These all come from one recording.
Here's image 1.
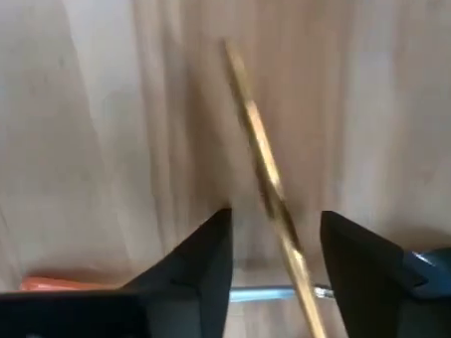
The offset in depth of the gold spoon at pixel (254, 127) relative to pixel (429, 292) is 4.2cm.
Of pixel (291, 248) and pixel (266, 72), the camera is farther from pixel (291, 248).
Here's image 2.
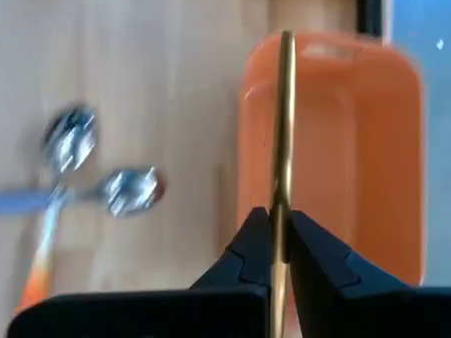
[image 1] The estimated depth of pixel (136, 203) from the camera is 10.4cm.
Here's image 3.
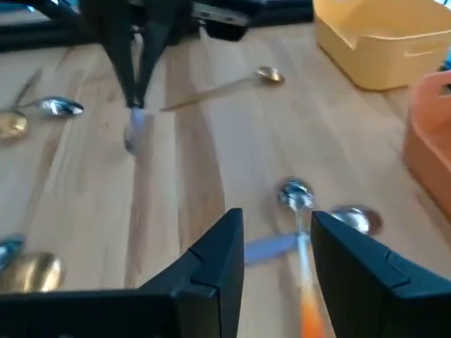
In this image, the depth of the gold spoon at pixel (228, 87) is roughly 44.0cm.
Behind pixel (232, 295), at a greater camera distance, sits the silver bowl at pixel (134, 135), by 30.9cm.
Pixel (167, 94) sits 43.8cm from the camera.
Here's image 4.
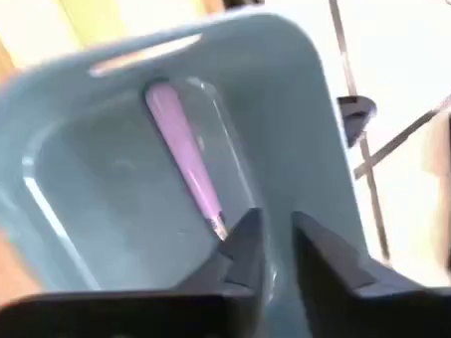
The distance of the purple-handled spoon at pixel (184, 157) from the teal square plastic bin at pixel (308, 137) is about 7.2cm.
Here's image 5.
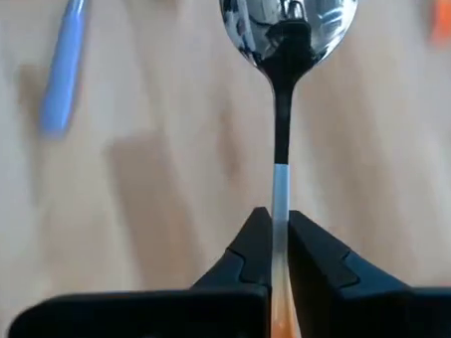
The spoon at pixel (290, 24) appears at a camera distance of 8.6cm.
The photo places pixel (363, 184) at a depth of 22.2cm.
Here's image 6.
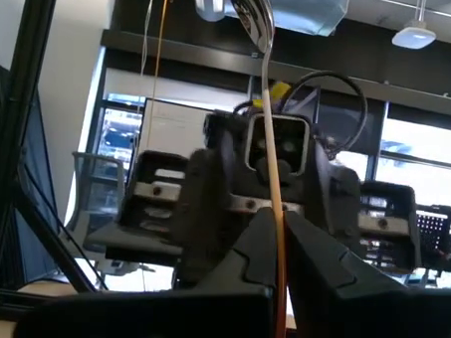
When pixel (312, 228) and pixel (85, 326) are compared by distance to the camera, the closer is pixel (85, 326).
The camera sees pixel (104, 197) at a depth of 226.8cm.
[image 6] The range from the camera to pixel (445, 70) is 340.6cm.
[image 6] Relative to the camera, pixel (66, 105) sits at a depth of 335.2cm.
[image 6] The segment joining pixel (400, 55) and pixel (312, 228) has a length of 409.0cm.
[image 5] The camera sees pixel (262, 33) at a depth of 8.8cm.
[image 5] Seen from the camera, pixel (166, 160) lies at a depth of 22.3cm.
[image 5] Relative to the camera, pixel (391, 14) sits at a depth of 23.5cm.
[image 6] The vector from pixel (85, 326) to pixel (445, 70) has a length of 435.8cm.
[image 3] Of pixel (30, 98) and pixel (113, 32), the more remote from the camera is pixel (30, 98).
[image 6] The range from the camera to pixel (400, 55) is 343.4cm.
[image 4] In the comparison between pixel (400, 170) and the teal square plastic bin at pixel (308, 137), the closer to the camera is the teal square plastic bin at pixel (308, 137).
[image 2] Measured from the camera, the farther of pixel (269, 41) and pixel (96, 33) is pixel (96, 33).
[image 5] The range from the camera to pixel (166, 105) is 22.6cm.
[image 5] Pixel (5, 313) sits 21.2cm from the camera.
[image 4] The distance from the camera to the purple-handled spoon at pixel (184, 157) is 19.1cm.
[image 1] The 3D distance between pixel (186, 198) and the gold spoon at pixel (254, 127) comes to 3.1cm.
